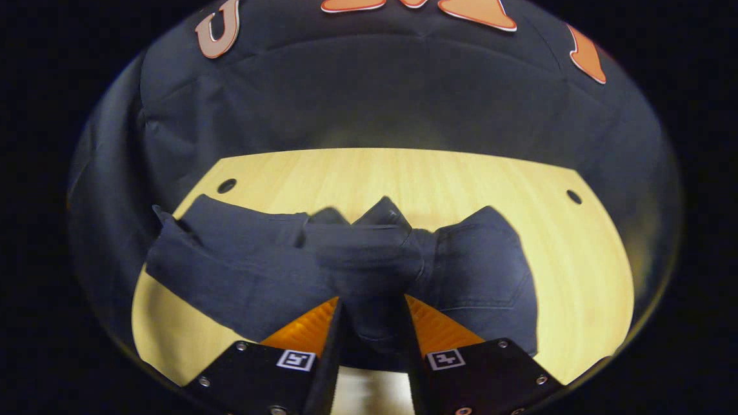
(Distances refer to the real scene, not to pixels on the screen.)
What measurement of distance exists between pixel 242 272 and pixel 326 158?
1.120ft

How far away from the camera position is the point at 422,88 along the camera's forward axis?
0.334 meters

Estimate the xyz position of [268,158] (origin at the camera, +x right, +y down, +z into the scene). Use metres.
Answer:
(-0.276, -0.155, 0.505)

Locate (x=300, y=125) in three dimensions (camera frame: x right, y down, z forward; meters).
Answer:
(-0.166, -0.227, 0.447)

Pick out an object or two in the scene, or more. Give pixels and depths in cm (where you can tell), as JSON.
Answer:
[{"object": "jeans", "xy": [368, 260]}, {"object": "worktop", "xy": [406, 176], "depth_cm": 40.5}]

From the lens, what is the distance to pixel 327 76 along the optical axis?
332 mm

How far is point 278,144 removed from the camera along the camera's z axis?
0.503 meters

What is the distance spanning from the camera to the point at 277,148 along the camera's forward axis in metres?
0.515

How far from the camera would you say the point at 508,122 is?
350 millimetres

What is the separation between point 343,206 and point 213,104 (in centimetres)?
51.5

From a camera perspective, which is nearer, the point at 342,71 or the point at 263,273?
the point at 263,273

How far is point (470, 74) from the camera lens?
281 mm

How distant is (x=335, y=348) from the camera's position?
8.1cm

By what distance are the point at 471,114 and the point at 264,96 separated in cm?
46.9

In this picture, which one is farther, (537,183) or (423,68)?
(537,183)

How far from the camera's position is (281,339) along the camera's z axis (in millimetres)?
77

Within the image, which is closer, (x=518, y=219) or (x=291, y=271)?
(x=291, y=271)

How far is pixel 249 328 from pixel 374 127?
0.478 meters
